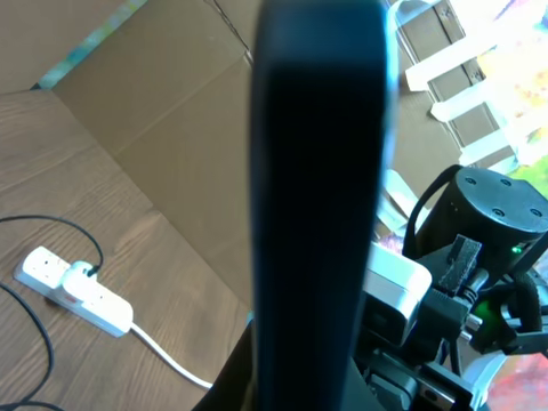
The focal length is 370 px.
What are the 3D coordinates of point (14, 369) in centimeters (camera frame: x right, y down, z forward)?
(-34.2, 21.5, 48.5)

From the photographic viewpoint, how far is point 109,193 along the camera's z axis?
862mm

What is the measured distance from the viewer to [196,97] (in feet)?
2.933

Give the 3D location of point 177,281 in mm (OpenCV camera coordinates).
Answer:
(-232, 183, 896)

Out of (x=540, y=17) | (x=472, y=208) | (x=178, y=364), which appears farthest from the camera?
(x=540, y=17)

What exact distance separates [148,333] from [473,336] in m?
0.615

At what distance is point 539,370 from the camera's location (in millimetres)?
1206

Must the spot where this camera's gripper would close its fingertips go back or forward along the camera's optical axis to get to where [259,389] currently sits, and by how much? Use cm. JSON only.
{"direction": "back", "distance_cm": 3.5}

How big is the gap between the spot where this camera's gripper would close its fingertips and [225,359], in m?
0.861

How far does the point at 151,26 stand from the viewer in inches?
33.04

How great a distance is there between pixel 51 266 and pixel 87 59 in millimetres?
528

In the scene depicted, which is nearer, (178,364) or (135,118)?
(178,364)

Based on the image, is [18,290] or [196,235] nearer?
[18,290]

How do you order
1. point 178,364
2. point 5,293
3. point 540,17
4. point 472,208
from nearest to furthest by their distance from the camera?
1. point 472,208
2. point 5,293
3. point 178,364
4. point 540,17

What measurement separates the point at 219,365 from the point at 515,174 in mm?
884

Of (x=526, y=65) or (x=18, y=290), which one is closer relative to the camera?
(x=18, y=290)

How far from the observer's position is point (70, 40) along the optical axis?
30.28 inches

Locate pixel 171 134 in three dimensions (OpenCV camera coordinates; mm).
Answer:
(-255, -179, 929)

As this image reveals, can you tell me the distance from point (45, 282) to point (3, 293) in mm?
52

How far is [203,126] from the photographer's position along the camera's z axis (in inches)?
36.21

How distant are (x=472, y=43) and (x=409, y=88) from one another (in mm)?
165

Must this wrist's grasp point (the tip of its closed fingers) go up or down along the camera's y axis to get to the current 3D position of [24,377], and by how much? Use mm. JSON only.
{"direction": "down", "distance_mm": 195}

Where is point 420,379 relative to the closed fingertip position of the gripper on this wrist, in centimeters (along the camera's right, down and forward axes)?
(7.1, 5.0, 8.1)

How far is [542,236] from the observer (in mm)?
214

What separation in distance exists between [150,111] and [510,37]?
859mm

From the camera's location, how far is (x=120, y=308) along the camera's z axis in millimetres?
662

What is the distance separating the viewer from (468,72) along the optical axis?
0.861 m
